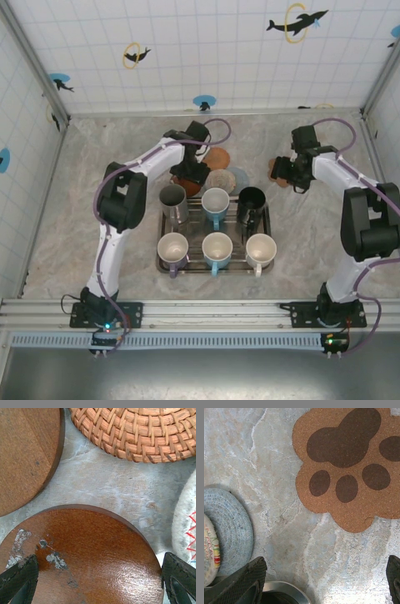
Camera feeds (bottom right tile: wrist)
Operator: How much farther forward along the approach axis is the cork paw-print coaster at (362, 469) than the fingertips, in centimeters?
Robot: approx. 6.7 cm
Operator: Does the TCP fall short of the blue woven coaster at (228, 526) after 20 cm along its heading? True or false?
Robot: false
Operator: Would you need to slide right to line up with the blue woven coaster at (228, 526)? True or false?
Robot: false
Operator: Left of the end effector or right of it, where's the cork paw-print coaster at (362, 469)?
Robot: right
